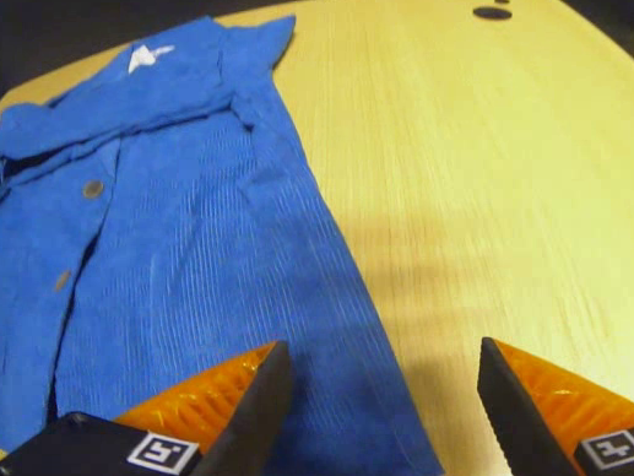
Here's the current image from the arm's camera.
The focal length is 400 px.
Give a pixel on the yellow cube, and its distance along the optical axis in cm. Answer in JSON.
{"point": null, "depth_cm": null}
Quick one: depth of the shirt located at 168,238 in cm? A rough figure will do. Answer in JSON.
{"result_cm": 28}
